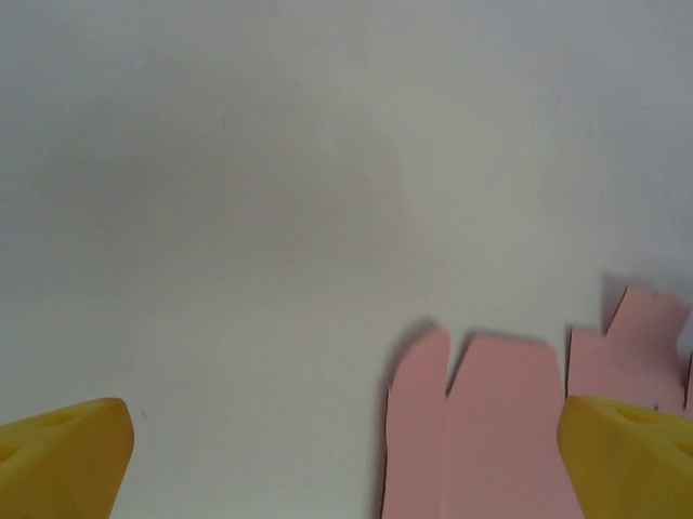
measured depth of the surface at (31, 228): 0.155 meters
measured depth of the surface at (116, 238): 0.167 meters
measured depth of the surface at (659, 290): 0.337 meters
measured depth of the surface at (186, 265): 0.178 meters
